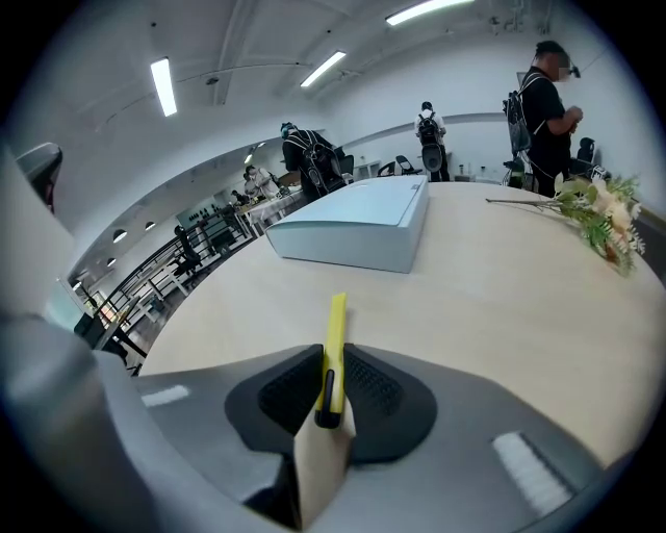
Prompt: Looking at this photo, what's the depth of the spot at pixel [267, 232], in inches? Use a full sentence.
Response: In this image, the depth of the spot at pixel [267, 232] is roughly 10.3 inches.

Prompt: What's the range from the camera to the spot at pixel [417, 286], in inches? Use a full sentence.
Response: As far as I can tell, the spot at pixel [417, 286] is 6.0 inches from the camera.

Prompt: Please give distance of the spot at pixel [267, 232] from the spot at pixel [417, 286]. I need it in inches. Use a full sentence.
Response: From the spot at pixel [267, 232] to the spot at pixel [417, 286] it is 9.7 inches.

Prompt: What's the camera's distance to the spot at pixel [370, 228], in inches? Use a full sentence.
Response: Looking through the camera, the spot at pixel [370, 228] is about 6.4 inches away.

Prompt: Any idea how far the spot at pixel [370, 228] is from the spot at pixel [350, 311], in inches? Use a full sentence.
Response: From the spot at pixel [370, 228] to the spot at pixel [350, 311] it is 3.5 inches.

Prompt: Give the depth of the spot at pixel [261, 286] relative to the camera. I need it in inches. Use a full sentence.
Response: The spot at pixel [261, 286] is at a depth of 9.6 inches.

Prompt: From where the camera stands, is the spot at pixel [336, 184] or the spot at pixel [350, 311] closer? Use a full sentence.
Response: In the comparison between the spot at pixel [336, 184] and the spot at pixel [350, 311], the closer to the camera is the spot at pixel [350, 311].

